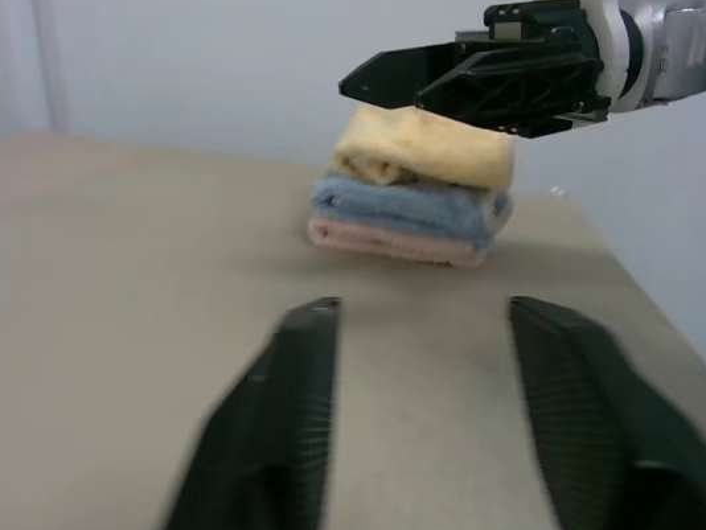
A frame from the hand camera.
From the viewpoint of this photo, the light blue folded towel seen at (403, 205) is 0.391 m away.
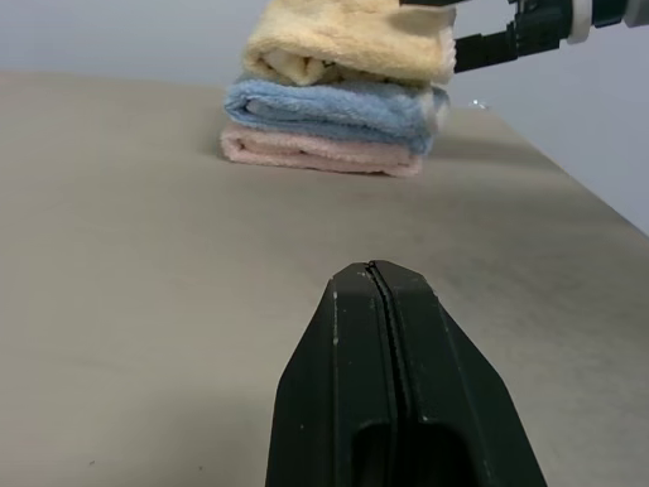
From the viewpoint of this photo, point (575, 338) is 0.206 m away.
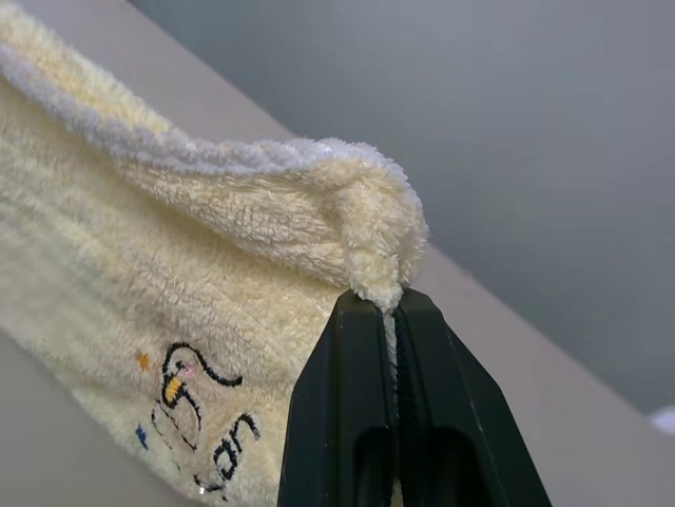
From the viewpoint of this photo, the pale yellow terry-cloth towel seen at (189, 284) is 0.129 m away.
